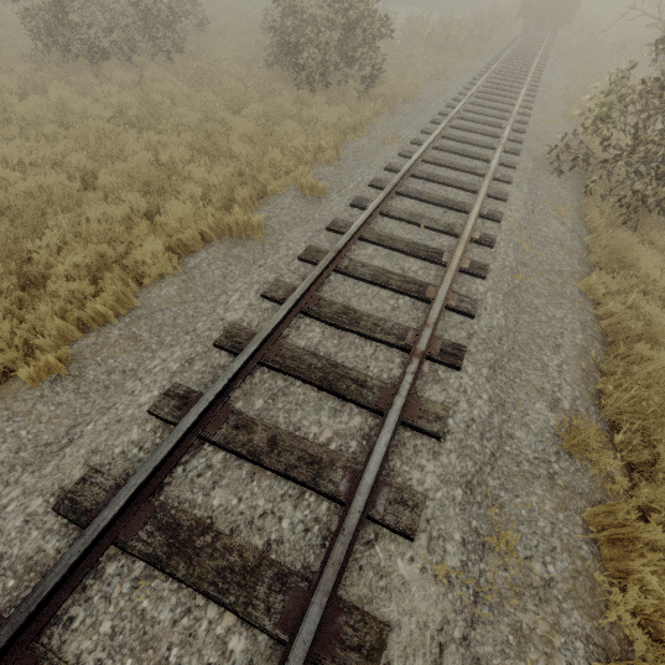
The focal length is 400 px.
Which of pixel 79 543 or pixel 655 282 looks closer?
pixel 79 543

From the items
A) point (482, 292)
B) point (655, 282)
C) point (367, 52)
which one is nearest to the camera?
point (482, 292)

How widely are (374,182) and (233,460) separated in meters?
6.17

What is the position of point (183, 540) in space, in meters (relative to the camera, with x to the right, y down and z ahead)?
(-1.06, 1.48, 2.71)

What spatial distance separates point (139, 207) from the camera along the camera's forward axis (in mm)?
6748

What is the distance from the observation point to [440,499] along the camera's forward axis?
3226 mm

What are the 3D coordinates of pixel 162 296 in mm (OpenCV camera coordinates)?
(-2136, -438, 4940)

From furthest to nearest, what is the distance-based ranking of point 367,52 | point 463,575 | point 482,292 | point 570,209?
point 367,52, point 570,209, point 482,292, point 463,575

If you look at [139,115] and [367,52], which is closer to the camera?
[139,115]

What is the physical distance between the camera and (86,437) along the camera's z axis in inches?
129

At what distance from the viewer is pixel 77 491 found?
2.87m

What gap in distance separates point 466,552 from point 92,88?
14.7 metres

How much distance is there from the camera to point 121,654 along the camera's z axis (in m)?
2.25

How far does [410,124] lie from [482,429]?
10098 mm

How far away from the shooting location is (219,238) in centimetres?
622

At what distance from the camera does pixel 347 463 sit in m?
3.31

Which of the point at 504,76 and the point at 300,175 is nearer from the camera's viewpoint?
the point at 300,175

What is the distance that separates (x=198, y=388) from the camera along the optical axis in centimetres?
377

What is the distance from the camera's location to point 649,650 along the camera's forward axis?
3030 mm

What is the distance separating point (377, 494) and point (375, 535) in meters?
0.30

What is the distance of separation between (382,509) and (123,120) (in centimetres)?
1155

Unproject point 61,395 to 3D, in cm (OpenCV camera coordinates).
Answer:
(-261, 61, 370)
